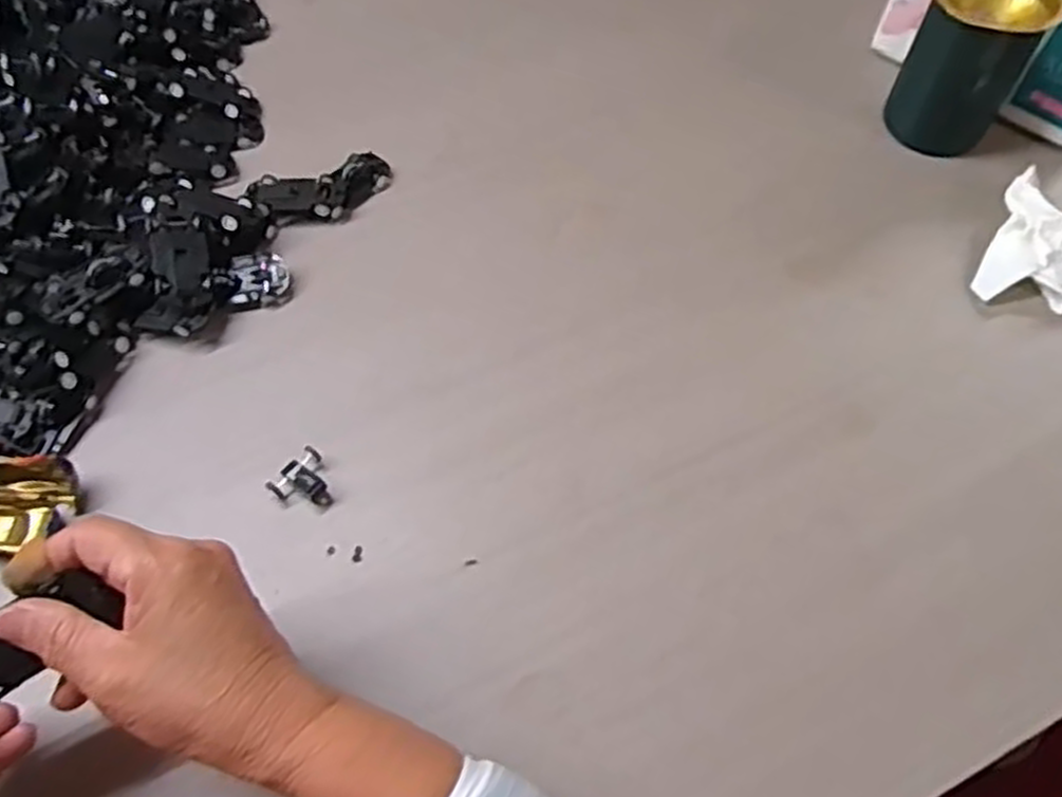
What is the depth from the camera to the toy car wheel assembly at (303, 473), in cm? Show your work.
Opposite edges: (275, 498), (321, 453)
Physical span across the view ~ 3.4 cm
Span in pixels = sqrt((321 - 275)**2 + (498 - 453)**2) = 64 px
Focal length ~ 840 px
Distance = focal length * physical span / span in pixels = 840 * 3.4 / 64 = 44.6 cm
